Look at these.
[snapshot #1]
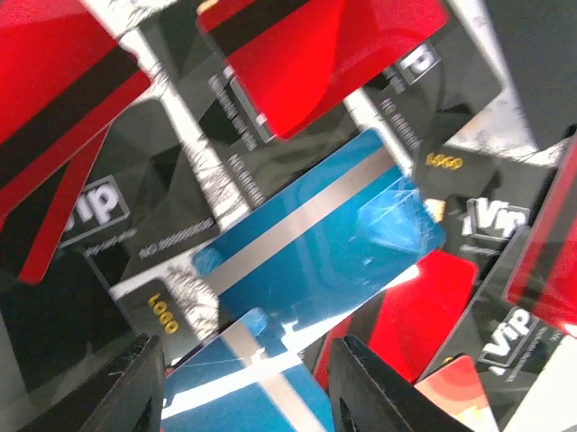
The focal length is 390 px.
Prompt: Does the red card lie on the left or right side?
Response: Left

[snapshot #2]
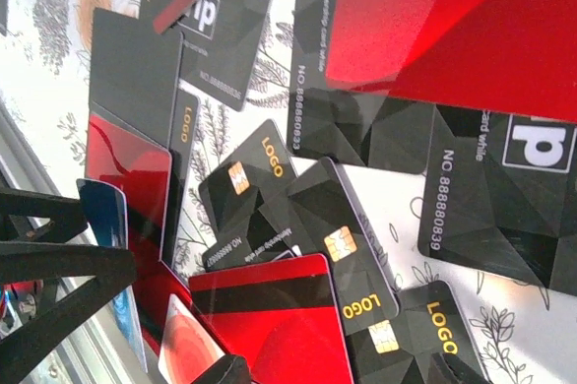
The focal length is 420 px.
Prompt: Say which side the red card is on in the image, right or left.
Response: Right

